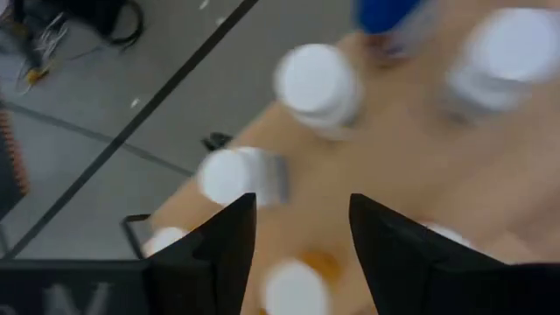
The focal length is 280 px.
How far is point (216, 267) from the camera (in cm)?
5.8
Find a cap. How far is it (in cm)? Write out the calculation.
Position in the image: (296, 289)
Opposite edges: (263, 287), (327, 287)
Apparent size = 327 − 263 = 64 px
Real size ≈ 4.4 cm
Distance from the camera = focal length × real size ÷ apparent size = 280 × 4.4 ÷ 64 = 19.2 cm
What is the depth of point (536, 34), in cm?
13.7
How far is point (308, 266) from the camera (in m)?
0.190
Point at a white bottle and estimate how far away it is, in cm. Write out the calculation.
Position in the image: (318, 88)
Opposite edges: (300, 120), (342, 54)
Apparent size = √((342 − 300)² + (120 − 54)²) = 78 px
Real size ≈ 4.7 cm
Distance from the camera = focal length × real size ÷ apparent size = 280 × 4.7 ÷ 78 = 16.9 cm
